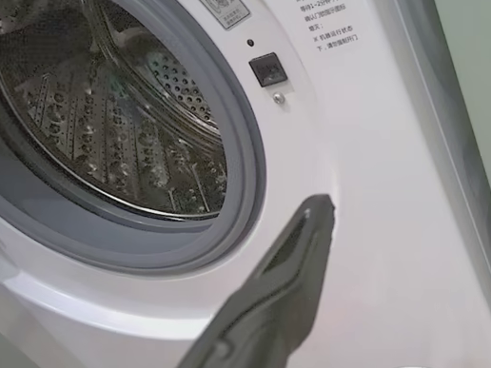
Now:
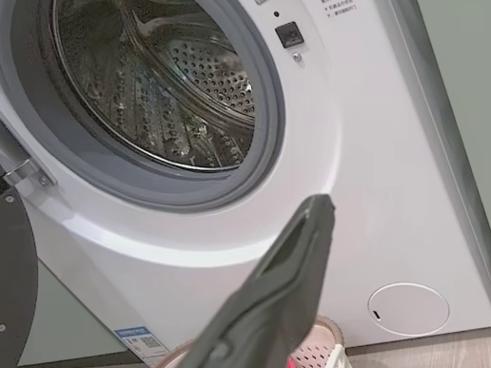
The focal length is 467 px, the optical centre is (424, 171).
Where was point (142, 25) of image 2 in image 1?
[117, 33]
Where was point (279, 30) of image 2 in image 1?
[254, 64]
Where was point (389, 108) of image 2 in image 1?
[401, 168]
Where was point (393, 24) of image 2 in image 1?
[409, 59]
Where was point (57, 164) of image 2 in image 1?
out of view
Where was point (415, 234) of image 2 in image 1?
[430, 315]
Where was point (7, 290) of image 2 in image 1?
out of view
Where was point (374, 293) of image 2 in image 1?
out of view
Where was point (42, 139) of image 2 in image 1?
out of view
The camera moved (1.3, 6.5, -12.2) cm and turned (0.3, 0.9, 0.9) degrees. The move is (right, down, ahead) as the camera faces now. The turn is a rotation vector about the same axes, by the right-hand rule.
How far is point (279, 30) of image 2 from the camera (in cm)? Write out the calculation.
Match in image 1: (254, 64)
Lens distortion: small
Corrected for the turn = (254, 64) rotated by (-0.3, -0.9, -0.9) degrees = (244, 69)
Disparity in y = 69 − 30 = 39 px
Pixels from centre = 69 − 171 = -102 px
Depth = (focal length × move down − pixels from centre × move ahead) ÷ disparity = (467 × 6.5 − (-102) × (-12.2)) ÷ 39 = (3035.5 − 1244.4) ÷ 39 = 1791.1 ÷ 39 = 45.9 cm
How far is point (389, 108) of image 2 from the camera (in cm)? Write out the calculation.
Match in image 1: (401, 168)
Lens distortion: small
Corrected for the turn = (401, 168) rotated by (-0.3, -0.9, -0.9) degrees = (394, 171)
Disparity in y = 171 − 108 = 63 px
Pixels from centre = 171 − 171 = 0 px
Depth = (focal length × move down − pixels from centre × move ahead) ÷ disparity = (467 × 6.5 − 0 × (-12.2)) ÷ 63 = (3035.5 − 0) ÷ 63 = 3035.5 ÷ 63 = 48.2 cm
